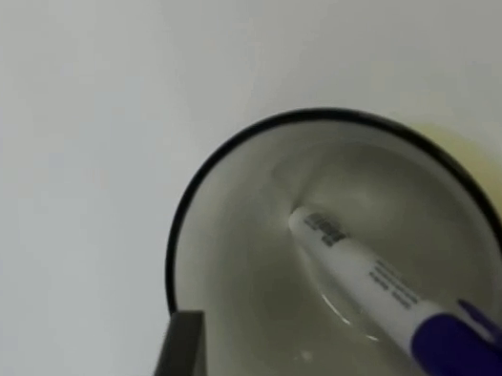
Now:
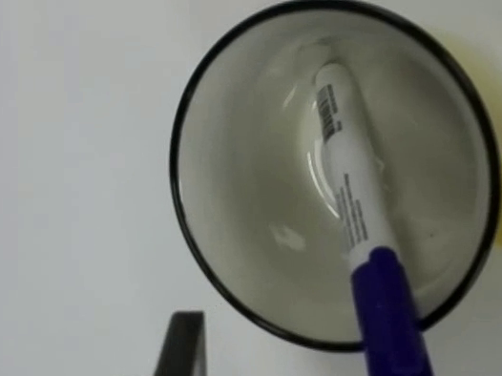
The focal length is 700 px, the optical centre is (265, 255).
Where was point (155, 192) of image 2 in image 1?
[144, 283]
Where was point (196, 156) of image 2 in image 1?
[194, 262]
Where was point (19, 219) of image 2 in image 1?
[0, 307]
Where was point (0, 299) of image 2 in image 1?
out of view
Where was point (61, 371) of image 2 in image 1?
out of view
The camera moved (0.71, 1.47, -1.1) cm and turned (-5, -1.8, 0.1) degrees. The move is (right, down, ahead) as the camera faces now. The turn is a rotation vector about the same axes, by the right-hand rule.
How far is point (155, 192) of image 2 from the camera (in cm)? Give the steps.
In image 1: (144, 283)
Lens distortion: small
With the camera's turn undone = (144, 283) rotated by (5, 1.8, -0.1) degrees = (167, 222)
Shift in y = 222 - 192 = 30 px
Pixels from centre = 222 - 255 = -33 px
Depth = (focal length · move down - pixels from centre · move ahead) / shift = (700 · 1.47 - (-33) · (-1.1)) / 30 = (1029 - 36.3) / 30 = 992.7 / 30 = 33.1 cm
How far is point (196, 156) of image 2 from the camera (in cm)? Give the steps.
In image 1: (194, 262)
Lens distortion: small
With the camera's turn undone = (194, 262) rotated by (5, 1.8, -0.1) degrees = (216, 201)
Shift in y = 201 - 156 = 45 px
Pixels from centre = 201 - 255 = -54 px
Depth = (focal length · move down - pixels from centre · move ahead) / shift = (700 · 1.47 - (-54) · (-1.1)) / 45 = (1029 - 59.4) / 45 = 969.6 / 45 = 21.5 cm
